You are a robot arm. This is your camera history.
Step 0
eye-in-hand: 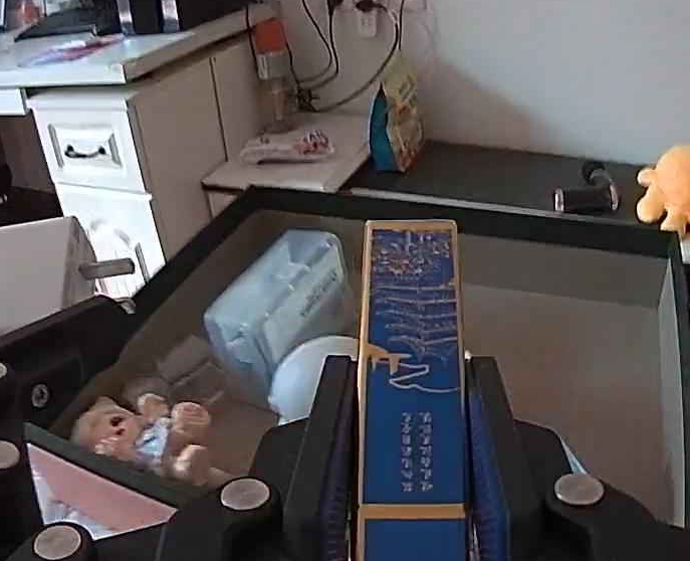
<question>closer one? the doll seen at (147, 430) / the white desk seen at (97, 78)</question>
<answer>doll</answer>
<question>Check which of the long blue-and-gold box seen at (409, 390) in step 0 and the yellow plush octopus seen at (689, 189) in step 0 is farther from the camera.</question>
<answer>yellow plush octopus</answer>
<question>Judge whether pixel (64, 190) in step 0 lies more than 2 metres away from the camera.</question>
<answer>no</answer>
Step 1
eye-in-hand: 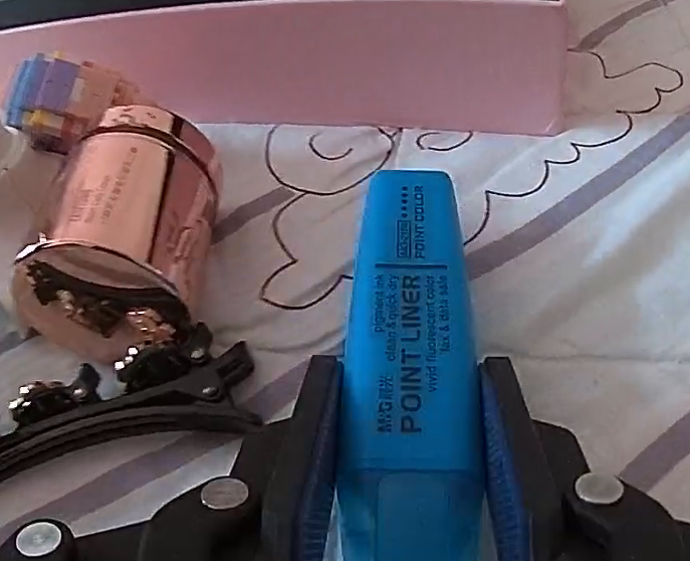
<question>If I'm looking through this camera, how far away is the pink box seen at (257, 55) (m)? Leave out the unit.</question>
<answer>0.185</answer>
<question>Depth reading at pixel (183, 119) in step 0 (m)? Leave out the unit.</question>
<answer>1.177</answer>
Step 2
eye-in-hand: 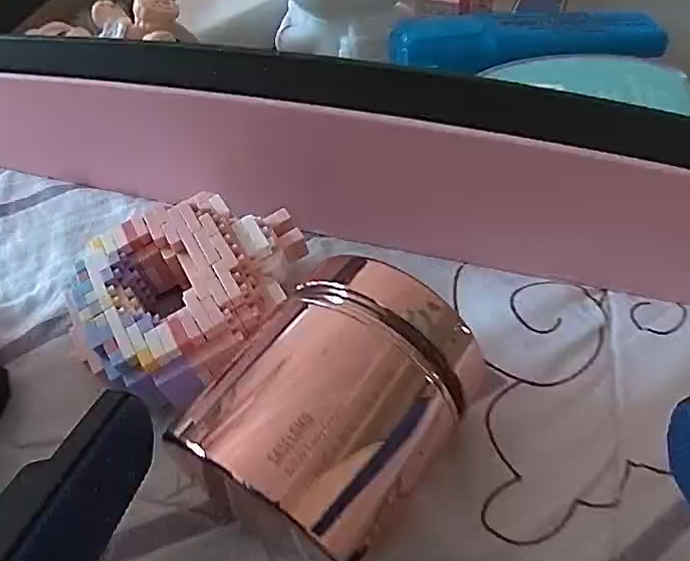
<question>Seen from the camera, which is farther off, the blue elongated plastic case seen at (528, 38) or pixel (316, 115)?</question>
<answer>blue elongated plastic case seen at (528, 38)</answer>
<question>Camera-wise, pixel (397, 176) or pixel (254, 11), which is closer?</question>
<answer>pixel (397, 176)</answer>
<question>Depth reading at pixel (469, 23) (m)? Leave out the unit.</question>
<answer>0.182</answer>
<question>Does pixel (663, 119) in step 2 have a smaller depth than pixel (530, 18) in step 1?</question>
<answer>yes</answer>
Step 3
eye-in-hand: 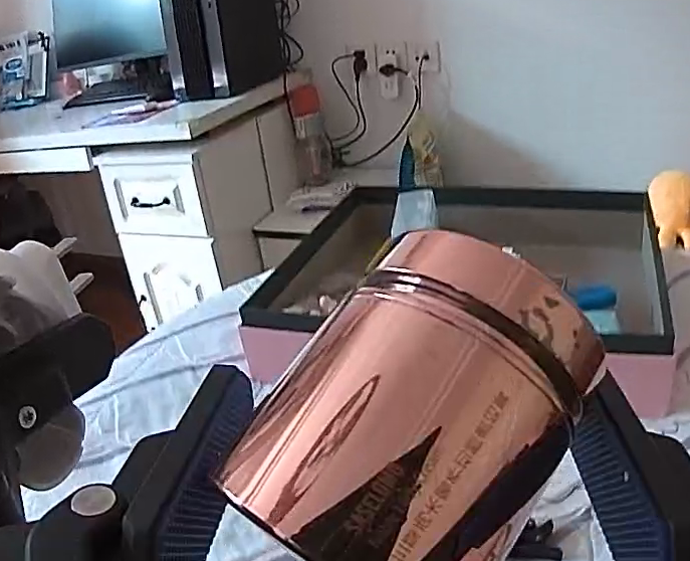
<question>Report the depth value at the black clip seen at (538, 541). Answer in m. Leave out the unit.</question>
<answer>0.273</answer>
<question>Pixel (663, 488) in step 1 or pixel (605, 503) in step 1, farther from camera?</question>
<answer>pixel (663, 488) in step 1</answer>
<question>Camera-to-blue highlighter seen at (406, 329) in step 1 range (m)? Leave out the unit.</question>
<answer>0.115</answer>
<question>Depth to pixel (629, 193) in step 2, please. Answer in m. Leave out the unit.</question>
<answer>0.133</answer>
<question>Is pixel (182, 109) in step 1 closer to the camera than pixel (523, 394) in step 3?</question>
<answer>no</answer>
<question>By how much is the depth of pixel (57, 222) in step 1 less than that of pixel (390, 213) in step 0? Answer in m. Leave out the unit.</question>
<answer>0.259</answer>
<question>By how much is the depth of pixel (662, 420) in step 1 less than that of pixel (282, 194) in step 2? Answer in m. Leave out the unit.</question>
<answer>0.057</answer>
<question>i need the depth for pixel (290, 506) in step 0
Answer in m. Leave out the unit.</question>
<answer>0.080</answer>
